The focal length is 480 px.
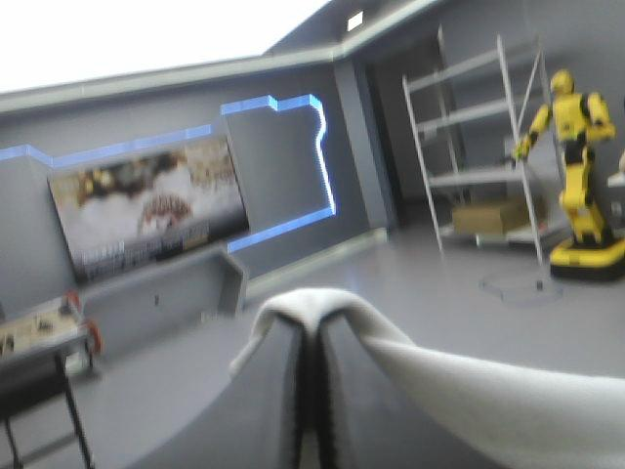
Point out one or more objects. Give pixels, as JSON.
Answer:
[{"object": "T-shirt", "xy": [469, 392]}]

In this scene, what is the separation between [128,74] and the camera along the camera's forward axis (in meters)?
4.197

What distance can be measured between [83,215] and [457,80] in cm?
359.6

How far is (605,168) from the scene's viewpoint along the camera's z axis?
11.609 ft

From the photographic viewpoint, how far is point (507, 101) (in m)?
4.168

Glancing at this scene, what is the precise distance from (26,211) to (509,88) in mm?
4088

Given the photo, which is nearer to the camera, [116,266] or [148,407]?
[148,407]

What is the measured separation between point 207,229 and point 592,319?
10.374ft

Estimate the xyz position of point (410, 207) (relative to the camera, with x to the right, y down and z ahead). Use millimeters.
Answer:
(1210, -34, 5724)

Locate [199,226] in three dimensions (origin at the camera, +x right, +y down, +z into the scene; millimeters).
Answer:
(-1012, 146, 4490)

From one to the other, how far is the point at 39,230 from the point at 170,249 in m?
1.034

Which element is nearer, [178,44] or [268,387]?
[268,387]

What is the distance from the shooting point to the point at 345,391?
0.078 meters

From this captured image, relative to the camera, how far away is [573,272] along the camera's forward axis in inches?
123.16

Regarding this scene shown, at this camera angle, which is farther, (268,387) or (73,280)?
(73,280)

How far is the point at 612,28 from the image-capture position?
11.057ft

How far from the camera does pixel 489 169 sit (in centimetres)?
452.4

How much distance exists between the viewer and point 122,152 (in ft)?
13.937
